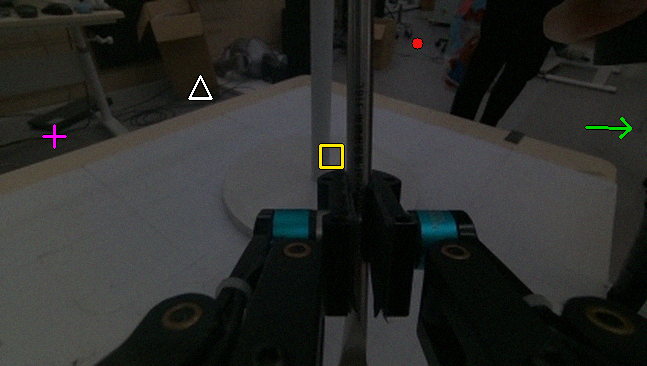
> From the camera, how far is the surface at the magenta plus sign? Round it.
1.8 meters
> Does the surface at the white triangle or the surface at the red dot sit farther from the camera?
The surface at the red dot
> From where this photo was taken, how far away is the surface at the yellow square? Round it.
0.4 meters
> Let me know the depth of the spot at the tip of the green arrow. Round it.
2.1 meters
